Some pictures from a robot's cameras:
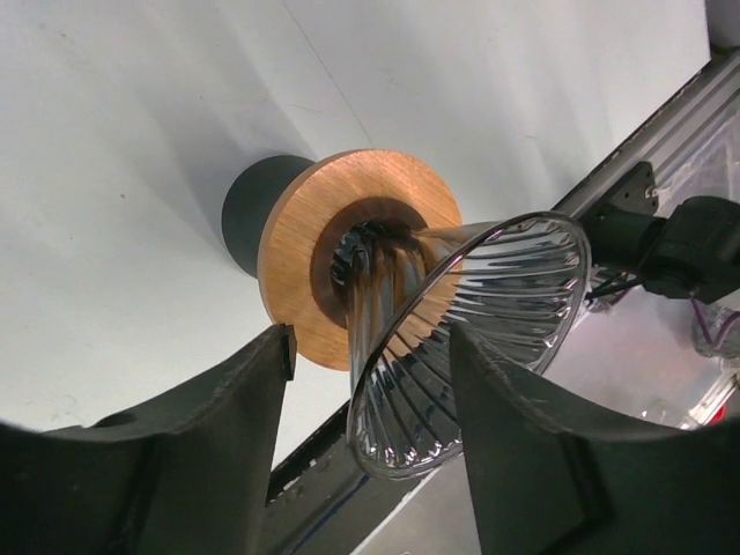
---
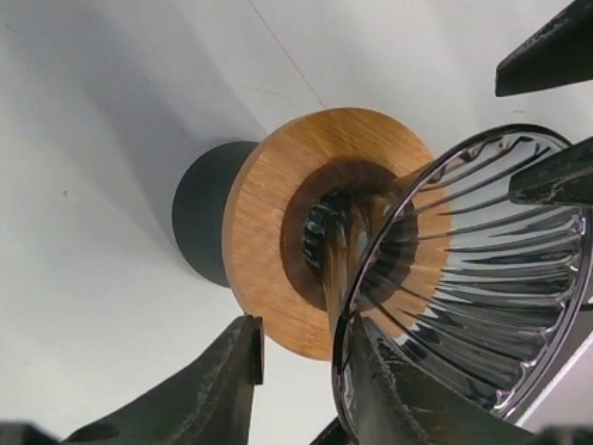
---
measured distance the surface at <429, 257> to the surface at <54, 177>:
203 millimeters
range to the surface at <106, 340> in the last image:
317 millimeters
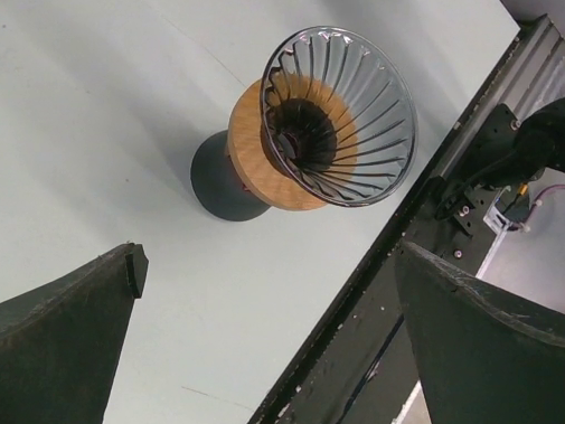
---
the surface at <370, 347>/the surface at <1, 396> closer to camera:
the surface at <1, 396>
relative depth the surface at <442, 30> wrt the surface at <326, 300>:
130 millimeters
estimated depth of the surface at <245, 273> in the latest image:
430 millimeters
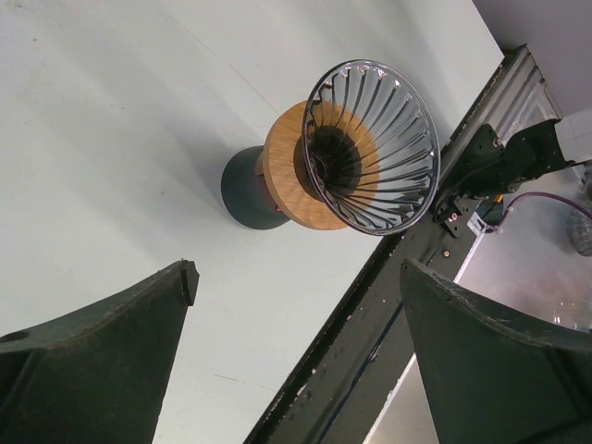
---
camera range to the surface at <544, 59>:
669 millimeters
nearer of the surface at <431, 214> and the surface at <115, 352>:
the surface at <115, 352>
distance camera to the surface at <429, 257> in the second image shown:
222 millimeters
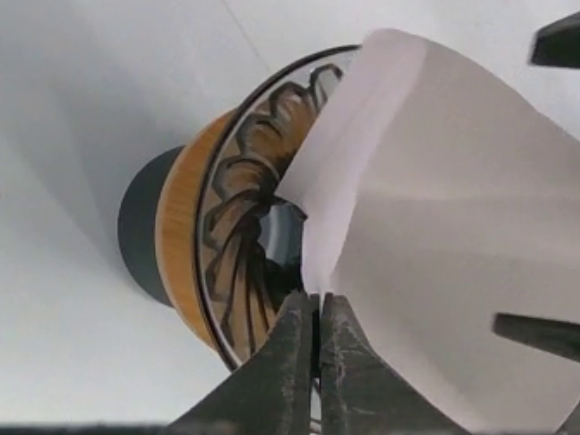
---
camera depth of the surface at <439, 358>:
169 millimeters
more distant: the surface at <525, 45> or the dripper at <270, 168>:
the surface at <525, 45>
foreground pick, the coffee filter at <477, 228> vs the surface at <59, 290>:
the coffee filter at <477, 228>
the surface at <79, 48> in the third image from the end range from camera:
383 millimeters
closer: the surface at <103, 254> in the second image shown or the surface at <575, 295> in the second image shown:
the surface at <575, 295> in the second image shown
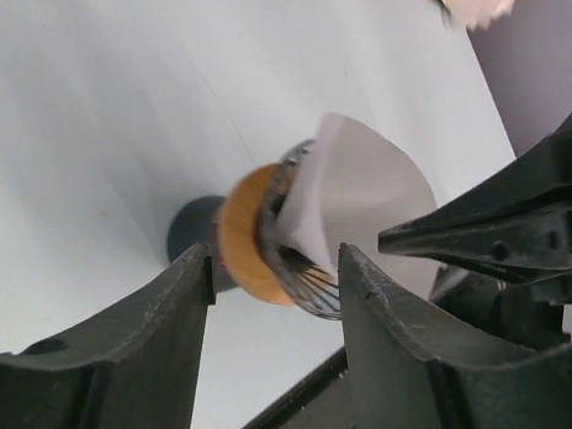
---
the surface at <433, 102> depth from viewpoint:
656 millimeters
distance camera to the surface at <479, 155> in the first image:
393 millimeters
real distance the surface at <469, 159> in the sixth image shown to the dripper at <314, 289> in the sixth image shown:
493 millimeters
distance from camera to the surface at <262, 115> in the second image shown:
347 millimeters
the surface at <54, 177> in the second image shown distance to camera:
299 millimeters
